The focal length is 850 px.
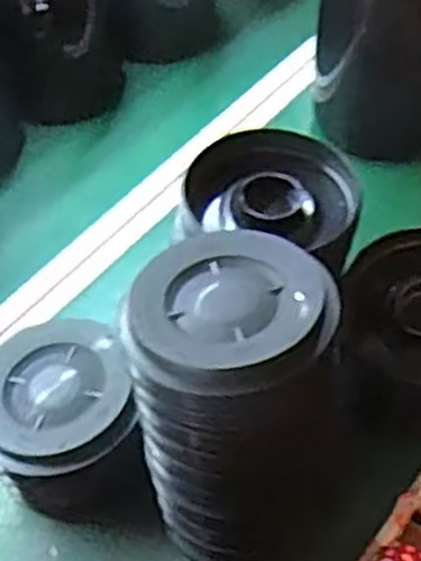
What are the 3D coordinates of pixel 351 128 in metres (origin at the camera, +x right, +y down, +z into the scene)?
(0.138, -0.148, 0.828)

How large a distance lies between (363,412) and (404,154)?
30.6cm

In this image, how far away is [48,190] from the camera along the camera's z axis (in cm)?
83.4

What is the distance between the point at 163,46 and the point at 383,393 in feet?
1.639

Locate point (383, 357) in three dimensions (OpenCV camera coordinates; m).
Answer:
(0.124, 0.055, 0.602)

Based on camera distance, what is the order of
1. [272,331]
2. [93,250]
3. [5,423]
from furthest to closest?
[93,250] → [5,423] → [272,331]

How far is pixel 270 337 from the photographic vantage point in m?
0.450

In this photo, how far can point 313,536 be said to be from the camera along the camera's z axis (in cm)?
61.3

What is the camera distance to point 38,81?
2.864 feet

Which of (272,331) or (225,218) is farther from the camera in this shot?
(225,218)

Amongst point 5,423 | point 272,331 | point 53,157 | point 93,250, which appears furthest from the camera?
point 53,157

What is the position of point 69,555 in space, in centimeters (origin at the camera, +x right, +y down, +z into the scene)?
(-10.0, 19.4, 59.9)

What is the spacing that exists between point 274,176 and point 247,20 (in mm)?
426

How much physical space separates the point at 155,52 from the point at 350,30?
262 millimetres

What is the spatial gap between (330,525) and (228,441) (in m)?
0.106

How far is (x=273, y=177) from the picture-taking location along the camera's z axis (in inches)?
23.36

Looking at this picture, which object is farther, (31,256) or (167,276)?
(31,256)

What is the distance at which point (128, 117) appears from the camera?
35.24 inches

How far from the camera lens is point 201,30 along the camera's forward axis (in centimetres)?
94.6

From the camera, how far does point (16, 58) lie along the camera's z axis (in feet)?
2.828

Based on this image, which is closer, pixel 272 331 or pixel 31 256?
pixel 272 331

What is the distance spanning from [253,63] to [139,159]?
182 mm

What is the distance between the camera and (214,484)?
58.4cm
